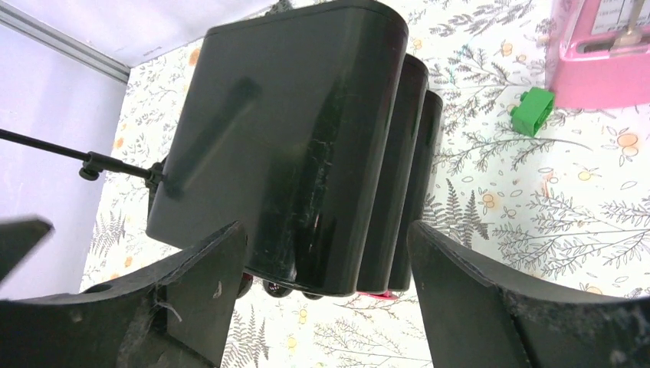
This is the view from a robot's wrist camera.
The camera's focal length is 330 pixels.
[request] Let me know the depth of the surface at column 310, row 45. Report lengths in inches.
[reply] 8.9
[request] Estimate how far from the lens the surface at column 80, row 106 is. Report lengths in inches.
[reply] 28.1
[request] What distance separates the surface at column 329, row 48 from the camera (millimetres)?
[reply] 219
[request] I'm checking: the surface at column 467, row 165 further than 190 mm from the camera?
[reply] Yes
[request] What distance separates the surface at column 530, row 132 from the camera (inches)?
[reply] 11.9
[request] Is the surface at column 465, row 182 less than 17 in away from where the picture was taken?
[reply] Yes
